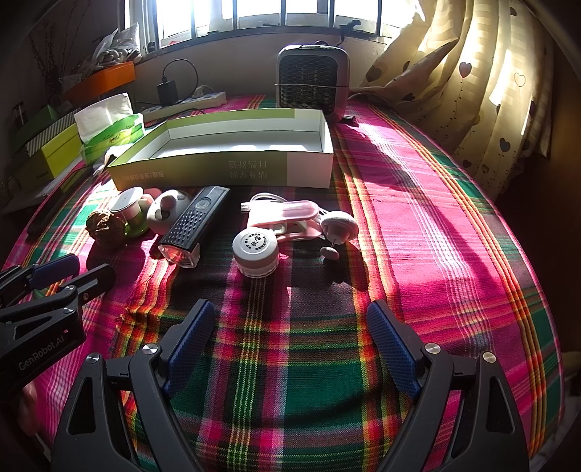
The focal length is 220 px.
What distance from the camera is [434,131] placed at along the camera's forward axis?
1.776 feet

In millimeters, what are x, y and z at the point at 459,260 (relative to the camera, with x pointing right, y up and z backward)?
(134, -13, -138)

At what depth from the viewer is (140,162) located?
0.575 ft

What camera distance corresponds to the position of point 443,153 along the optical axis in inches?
10.99

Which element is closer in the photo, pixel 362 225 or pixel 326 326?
pixel 326 326

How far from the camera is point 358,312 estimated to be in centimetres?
11.7

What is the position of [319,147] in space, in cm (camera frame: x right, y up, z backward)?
(3.6, 11.4, -24.8)

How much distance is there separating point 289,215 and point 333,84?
25.4cm

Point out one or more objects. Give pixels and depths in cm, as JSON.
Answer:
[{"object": "white round jar", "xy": [256, 251], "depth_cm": 12.4}]

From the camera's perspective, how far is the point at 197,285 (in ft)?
0.425

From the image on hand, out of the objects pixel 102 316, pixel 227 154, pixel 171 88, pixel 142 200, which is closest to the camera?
pixel 102 316

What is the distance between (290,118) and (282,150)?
5.68 inches

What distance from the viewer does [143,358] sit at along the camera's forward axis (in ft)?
0.199

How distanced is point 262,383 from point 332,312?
5.4 cm

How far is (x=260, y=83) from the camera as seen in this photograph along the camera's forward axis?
528mm

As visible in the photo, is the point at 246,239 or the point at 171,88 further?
the point at 171,88

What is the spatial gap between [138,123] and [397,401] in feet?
1.627

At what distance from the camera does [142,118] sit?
309mm
